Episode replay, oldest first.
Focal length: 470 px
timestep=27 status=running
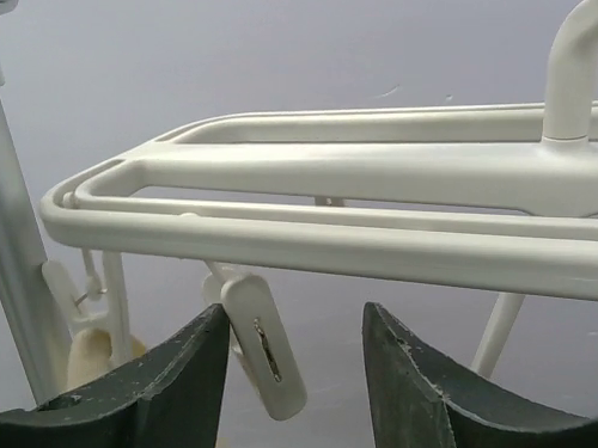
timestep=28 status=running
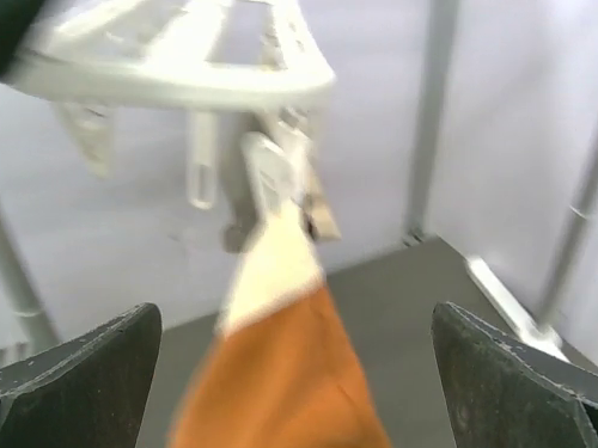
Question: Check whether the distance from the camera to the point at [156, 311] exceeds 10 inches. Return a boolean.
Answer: false

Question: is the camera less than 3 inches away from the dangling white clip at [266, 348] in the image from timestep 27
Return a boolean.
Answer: false

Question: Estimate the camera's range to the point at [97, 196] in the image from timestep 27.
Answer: Maybe 5.9 inches.

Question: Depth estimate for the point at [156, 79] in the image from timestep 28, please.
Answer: Approximately 7.4 inches.

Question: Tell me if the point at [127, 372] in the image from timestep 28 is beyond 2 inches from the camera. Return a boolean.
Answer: true

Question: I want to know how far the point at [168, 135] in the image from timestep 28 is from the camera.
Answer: Estimated at 26.3 inches.

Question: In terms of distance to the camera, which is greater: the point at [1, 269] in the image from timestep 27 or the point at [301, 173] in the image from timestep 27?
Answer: The point at [1, 269] in the image from timestep 27.

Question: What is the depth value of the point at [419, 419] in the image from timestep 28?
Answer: 23.5 inches, roughly.

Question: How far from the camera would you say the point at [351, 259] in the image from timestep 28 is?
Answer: The point at [351, 259] in the image from timestep 28 sits about 34.5 inches away.

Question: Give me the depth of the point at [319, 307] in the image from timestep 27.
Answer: About 18.3 inches from the camera.

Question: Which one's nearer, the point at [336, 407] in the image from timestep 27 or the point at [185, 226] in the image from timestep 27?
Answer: The point at [185, 226] in the image from timestep 27 is nearer.

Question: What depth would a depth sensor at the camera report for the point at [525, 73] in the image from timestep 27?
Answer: Its depth is about 16.4 inches.

